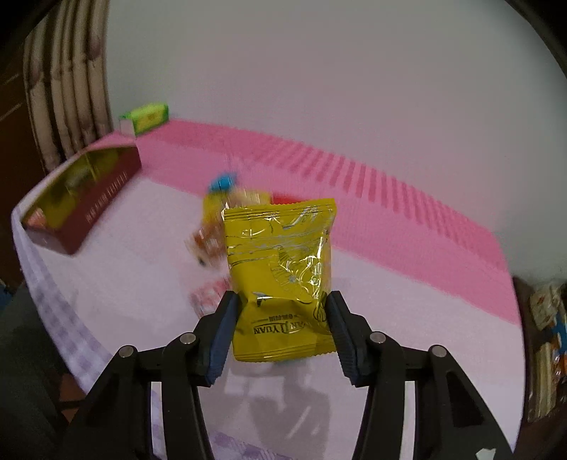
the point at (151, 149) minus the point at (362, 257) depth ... 13.9 cm
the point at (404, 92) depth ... 31.7 cm
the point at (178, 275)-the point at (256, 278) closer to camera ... the point at (256, 278)
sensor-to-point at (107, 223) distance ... 24.3 cm
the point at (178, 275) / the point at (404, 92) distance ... 50.6 cm
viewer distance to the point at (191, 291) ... 20.3 cm
